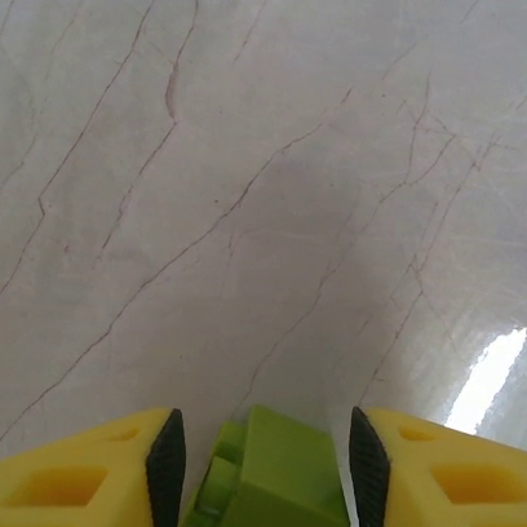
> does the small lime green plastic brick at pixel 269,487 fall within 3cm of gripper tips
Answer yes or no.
Yes
